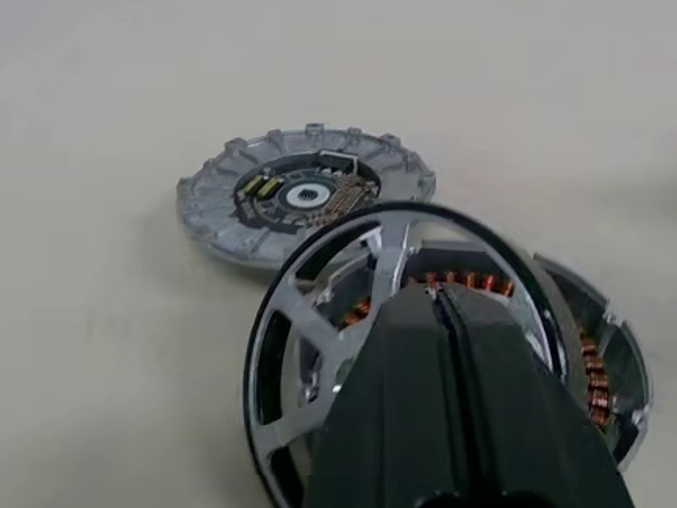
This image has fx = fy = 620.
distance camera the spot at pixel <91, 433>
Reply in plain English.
About 17.9 centimeters.
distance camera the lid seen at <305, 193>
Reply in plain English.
About 23.3 centimeters.
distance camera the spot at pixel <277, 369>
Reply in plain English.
About 14.6 centimeters.
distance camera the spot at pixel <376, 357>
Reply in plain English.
About 7.4 centimeters.
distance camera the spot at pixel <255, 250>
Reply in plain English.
About 19.8 centimeters.
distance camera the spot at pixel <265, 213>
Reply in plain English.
About 22.4 centimeters.
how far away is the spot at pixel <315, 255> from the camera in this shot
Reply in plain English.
I'd say 14.4 centimeters.
